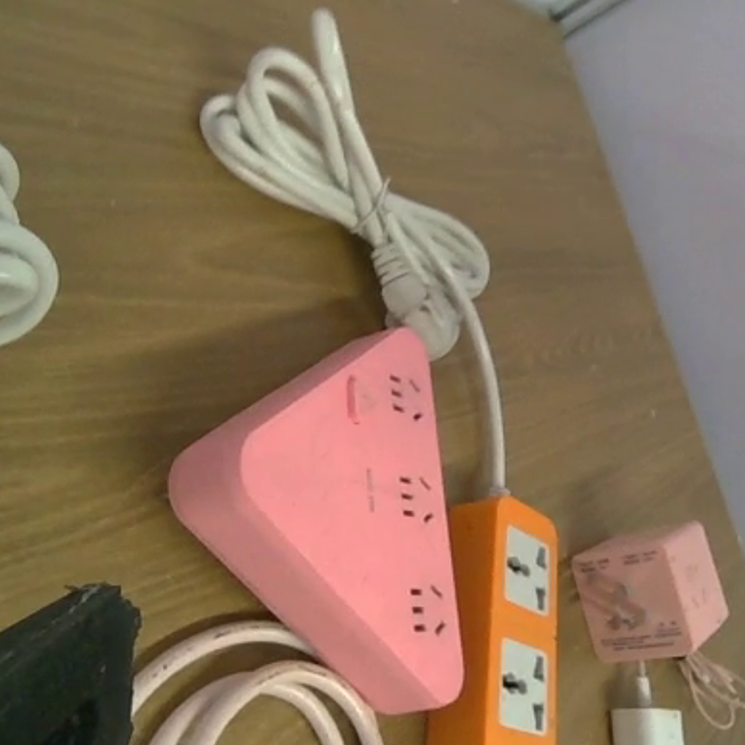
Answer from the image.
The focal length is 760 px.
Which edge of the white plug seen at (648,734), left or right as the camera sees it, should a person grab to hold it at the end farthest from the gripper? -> right
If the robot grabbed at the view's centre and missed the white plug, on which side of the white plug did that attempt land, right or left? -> left
